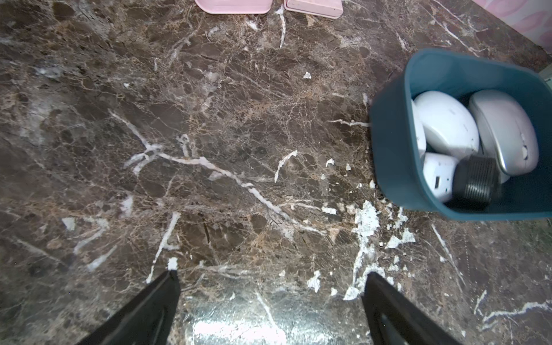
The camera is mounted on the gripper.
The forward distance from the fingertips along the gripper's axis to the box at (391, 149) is 13 centimetres.
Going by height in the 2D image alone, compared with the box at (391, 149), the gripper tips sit lower.
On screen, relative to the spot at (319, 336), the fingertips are higher.
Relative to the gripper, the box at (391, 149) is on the right.
